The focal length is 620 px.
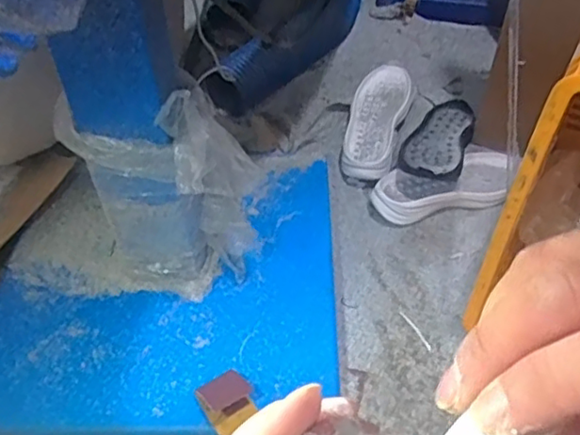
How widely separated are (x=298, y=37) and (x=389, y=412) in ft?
2.730

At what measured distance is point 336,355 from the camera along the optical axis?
0.863 metres

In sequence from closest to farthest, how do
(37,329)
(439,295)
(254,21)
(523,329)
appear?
(523,329), (37,329), (439,295), (254,21)

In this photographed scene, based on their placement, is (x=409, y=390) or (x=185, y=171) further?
(x=409, y=390)

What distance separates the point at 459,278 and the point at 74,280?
0.592 metres

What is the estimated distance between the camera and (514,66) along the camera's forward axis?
80.4 cm

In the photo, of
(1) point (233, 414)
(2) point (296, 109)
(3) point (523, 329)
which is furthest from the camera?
(2) point (296, 109)

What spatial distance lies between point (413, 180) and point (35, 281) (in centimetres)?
63.1

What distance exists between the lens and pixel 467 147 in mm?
1132

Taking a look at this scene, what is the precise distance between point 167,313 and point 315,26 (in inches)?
29.38

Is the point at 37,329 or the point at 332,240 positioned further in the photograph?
the point at 332,240

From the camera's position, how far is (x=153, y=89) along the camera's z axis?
66.6 cm

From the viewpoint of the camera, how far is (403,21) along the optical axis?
1434mm

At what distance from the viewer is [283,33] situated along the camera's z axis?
133.7 centimetres

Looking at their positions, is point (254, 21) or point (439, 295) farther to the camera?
point (254, 21)

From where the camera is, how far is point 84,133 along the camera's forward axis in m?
0.697

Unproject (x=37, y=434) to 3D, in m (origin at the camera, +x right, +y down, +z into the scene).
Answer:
(-0.327, 0.281, 0.804)

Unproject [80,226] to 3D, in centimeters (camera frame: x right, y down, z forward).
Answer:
(-33.7, 1.4, 100.0)

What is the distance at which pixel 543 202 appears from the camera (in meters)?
0.867

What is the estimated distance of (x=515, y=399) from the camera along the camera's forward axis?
15.3cm

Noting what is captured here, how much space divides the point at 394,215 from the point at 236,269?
0.288m

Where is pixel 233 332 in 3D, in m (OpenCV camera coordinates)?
(-0.080, 0.161, 0.870)

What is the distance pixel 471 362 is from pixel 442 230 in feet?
2.948
